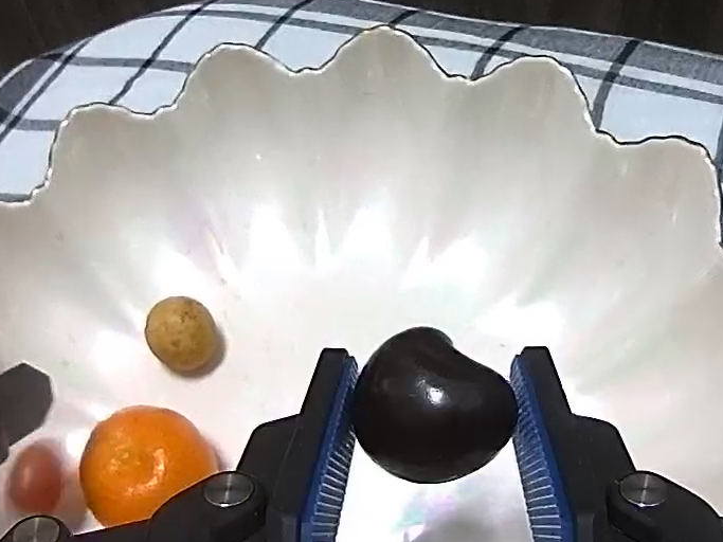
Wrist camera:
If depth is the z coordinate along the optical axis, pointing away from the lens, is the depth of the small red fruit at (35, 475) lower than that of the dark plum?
no

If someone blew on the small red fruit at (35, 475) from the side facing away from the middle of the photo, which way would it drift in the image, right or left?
right

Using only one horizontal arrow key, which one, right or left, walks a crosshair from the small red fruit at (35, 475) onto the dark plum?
right

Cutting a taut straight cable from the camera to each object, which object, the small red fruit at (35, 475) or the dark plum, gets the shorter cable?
the dark plum

